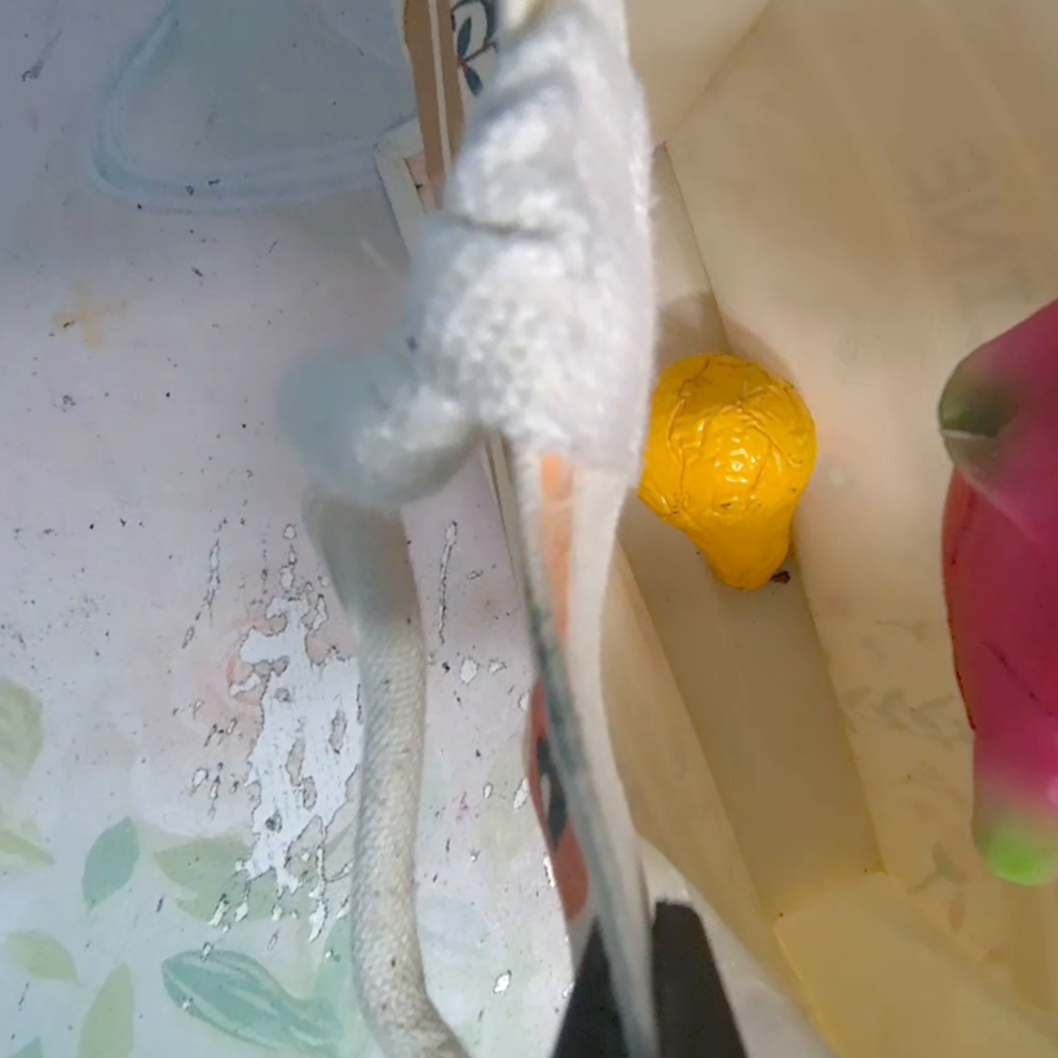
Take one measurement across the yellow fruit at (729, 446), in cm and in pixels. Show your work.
True span ~ 6.3 cm
Opposite edges: (700, 549), (753, 362)
Span in pixels = sqrt((753 - 700)**2 + (549 - 362)**2) = 194 px
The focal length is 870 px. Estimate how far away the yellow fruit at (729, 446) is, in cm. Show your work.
Distance = focal length * true span / span in pixels = 870 * 6.3 / 194 = 28.3 cm
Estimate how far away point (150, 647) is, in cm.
30.3
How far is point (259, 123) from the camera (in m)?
0.328
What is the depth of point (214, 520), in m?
0.312
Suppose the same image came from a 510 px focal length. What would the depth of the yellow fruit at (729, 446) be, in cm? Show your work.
Distance = focal length * true span / span in pixels = 510 * 6.3 / 194 = 16.6 cm
